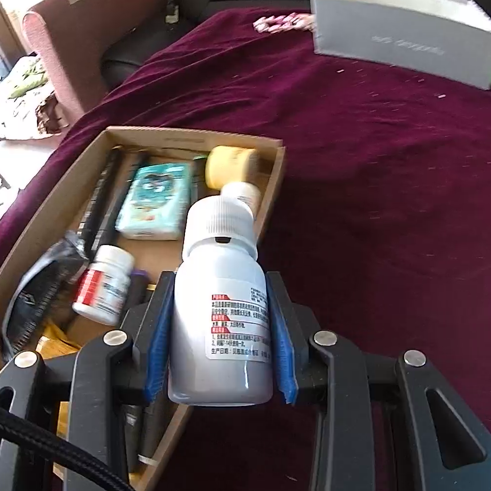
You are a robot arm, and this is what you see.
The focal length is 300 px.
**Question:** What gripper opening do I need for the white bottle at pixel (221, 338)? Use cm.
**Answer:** roughly 3.0 centimeters

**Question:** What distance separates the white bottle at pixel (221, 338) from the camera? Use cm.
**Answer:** I'd estimate 8.4 centimeters.

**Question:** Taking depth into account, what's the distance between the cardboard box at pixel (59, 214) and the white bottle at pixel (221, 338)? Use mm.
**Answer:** The distance is about 251 millimeters.

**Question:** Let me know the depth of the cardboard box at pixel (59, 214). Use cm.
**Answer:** 27.6 centimeters.

